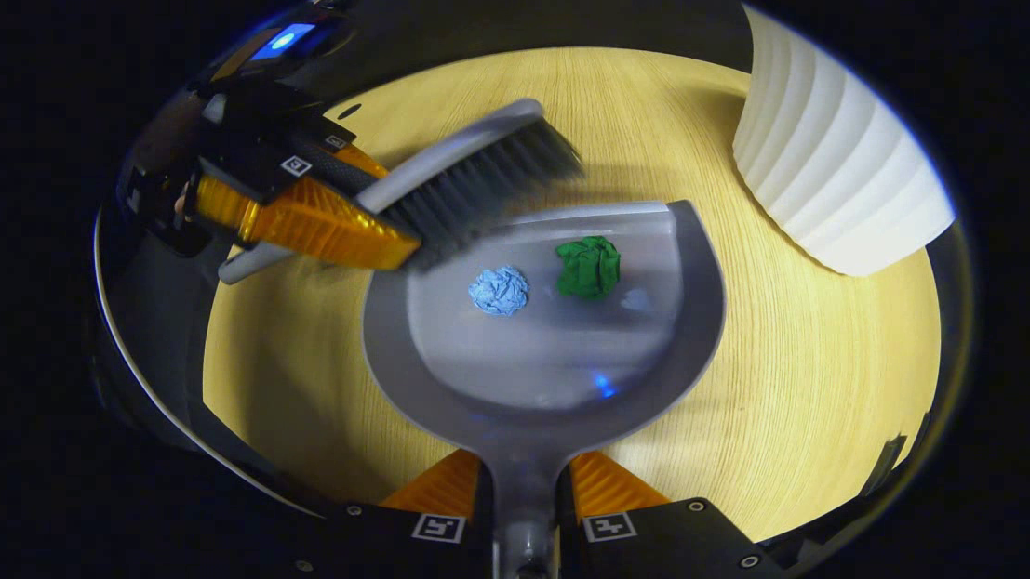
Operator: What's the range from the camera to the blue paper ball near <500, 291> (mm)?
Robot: Roughly 177 mm.
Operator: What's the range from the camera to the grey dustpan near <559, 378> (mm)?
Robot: Roughly 159 mm.
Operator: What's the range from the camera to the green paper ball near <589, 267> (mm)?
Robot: Roughly 162 mm.
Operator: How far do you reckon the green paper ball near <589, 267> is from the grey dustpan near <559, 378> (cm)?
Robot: 7.3 cm
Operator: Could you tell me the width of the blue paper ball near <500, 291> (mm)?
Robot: Just about 37 mm.
